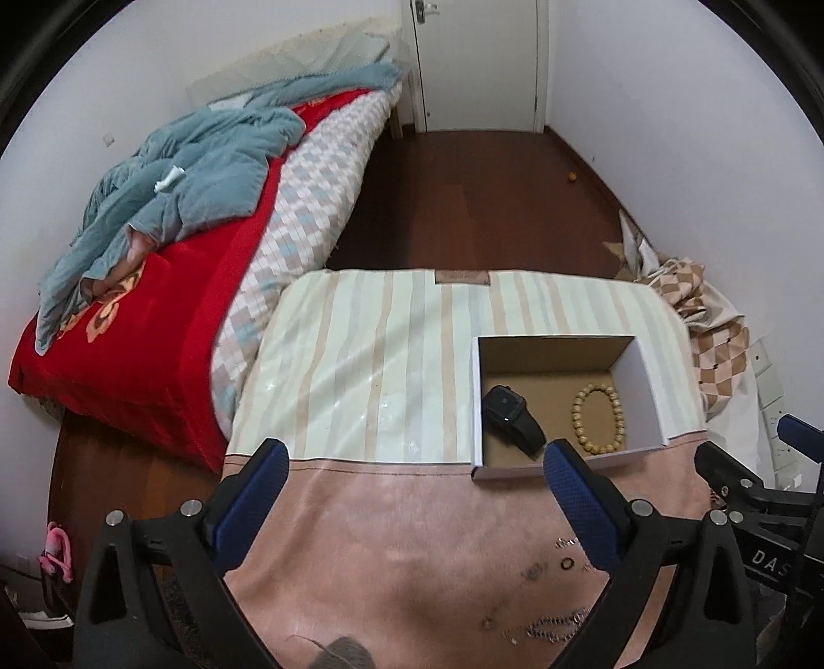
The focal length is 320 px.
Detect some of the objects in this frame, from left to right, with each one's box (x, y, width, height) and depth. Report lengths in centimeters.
1. bed: [9, 21, 392, 450]; 33.1 cm
2. white cardboard box: [472, 336, 194, 144]; 32.8 cm
3. black smartwatch: [482, 385, 64, 72]; 26.6 cm
4. wooden bead bracelet: [572, 384, 53, 71]; 26.8 cm

